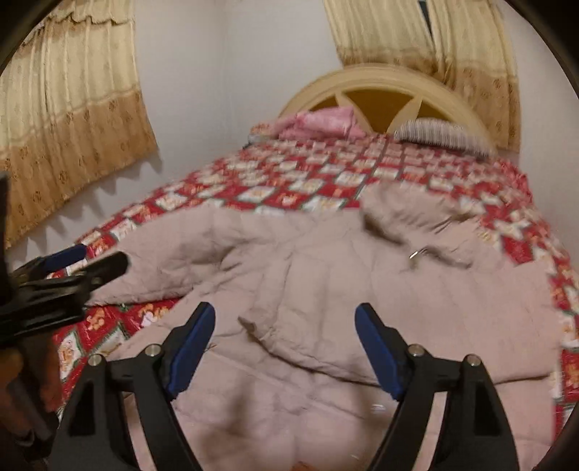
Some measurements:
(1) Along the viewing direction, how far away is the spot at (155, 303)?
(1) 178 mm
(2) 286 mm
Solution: 2
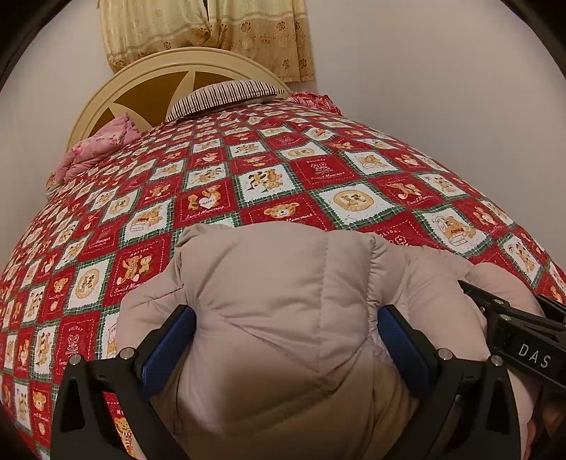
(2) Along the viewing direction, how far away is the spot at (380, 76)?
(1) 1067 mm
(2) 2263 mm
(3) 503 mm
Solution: 1
